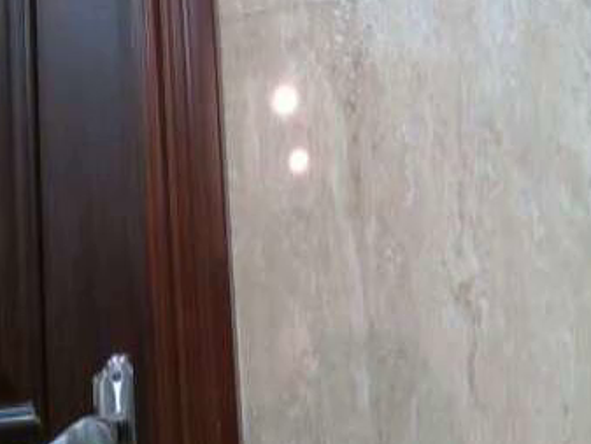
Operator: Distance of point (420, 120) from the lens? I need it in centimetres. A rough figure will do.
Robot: 37 cm.
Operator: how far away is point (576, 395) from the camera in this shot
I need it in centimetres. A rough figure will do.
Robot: 34 cm.
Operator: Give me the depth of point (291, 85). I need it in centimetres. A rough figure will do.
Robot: 38 cm.
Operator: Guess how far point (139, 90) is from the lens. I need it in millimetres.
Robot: 384 mm.
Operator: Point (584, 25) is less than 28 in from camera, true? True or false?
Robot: True.
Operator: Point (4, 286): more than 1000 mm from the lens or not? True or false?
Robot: False.
